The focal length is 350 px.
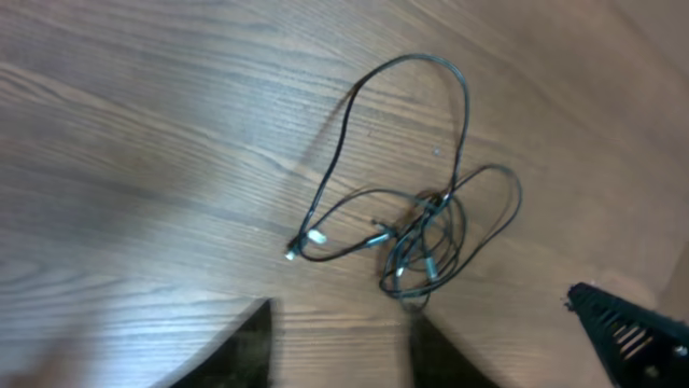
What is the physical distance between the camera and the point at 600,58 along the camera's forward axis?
1.743ft

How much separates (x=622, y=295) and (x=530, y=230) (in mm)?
344

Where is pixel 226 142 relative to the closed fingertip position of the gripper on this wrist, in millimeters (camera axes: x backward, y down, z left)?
(-255, -86, 119)

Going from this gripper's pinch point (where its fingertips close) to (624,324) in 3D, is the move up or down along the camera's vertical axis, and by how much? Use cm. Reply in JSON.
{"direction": "down", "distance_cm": 5.7}

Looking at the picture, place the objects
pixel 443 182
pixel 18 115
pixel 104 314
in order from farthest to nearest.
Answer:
pixel 443 182 > pixel 104 314 > pixel 18 115

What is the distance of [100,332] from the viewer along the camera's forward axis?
0.344m

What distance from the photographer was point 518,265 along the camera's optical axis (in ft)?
1.838

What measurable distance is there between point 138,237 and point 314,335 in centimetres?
23.6

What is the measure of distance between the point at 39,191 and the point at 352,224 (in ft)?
0.998

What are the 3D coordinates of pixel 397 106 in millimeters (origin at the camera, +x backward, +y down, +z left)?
(-415, -105, -62)

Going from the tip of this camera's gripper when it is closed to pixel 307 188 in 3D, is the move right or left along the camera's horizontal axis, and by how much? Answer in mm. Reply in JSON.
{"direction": "left", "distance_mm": 42}

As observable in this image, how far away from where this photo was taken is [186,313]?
1.222ft

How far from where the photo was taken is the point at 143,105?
1.037 feet

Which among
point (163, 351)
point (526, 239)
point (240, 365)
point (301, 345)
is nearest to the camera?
point (240, 365)

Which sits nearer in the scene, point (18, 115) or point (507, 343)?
point (18, 115)

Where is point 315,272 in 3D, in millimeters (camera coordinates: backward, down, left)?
(-422, 93, 36)

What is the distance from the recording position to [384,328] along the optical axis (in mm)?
482

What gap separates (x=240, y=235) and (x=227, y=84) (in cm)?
15.5

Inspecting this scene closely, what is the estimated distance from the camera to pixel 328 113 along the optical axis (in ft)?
1.263

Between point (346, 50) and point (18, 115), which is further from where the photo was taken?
point (346, 50)

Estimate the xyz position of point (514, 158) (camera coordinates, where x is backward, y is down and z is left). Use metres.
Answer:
(-0.506, -0.052, -0.245)

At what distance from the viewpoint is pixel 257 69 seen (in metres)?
0.347

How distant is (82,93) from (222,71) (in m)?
0.118

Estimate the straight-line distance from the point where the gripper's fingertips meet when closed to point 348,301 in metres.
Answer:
0.369

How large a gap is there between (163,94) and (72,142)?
3.40 inches

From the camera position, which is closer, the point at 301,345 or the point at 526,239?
the point at 301,345

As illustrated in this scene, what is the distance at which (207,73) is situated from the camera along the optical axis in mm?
330
